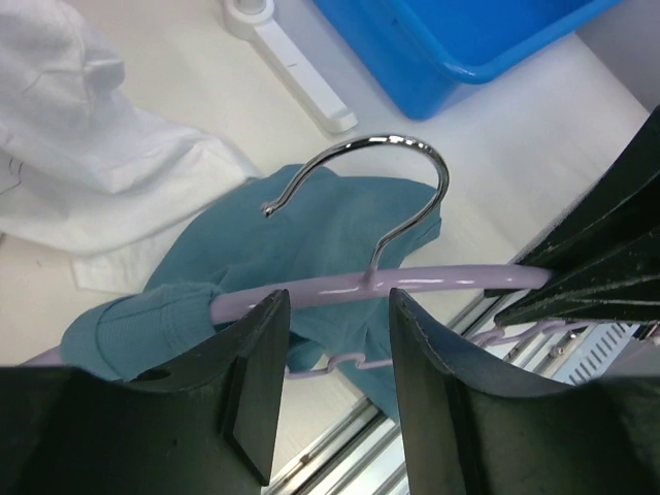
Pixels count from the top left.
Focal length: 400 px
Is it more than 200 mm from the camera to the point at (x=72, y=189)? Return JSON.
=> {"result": true}
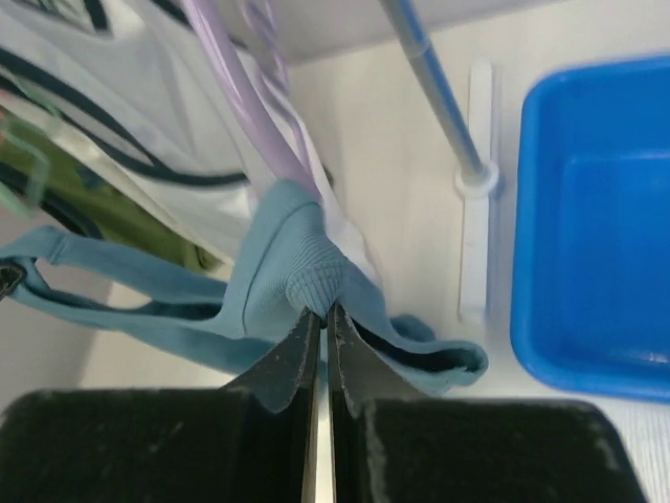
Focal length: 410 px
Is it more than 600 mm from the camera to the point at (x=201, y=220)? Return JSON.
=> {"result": false}
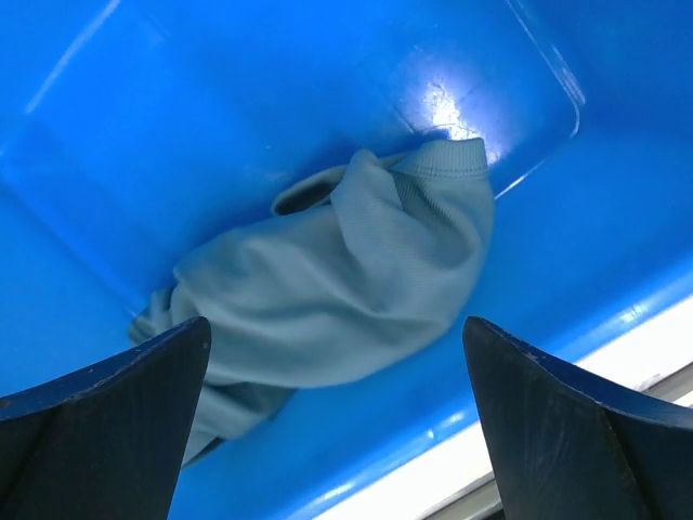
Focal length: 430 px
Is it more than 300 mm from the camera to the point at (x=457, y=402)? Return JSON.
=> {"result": false}
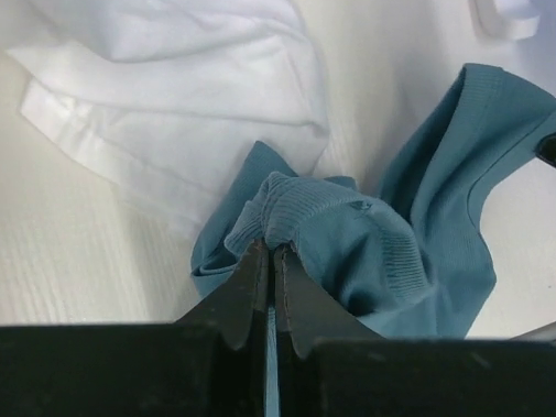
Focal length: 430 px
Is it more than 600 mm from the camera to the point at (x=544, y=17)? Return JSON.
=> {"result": false}
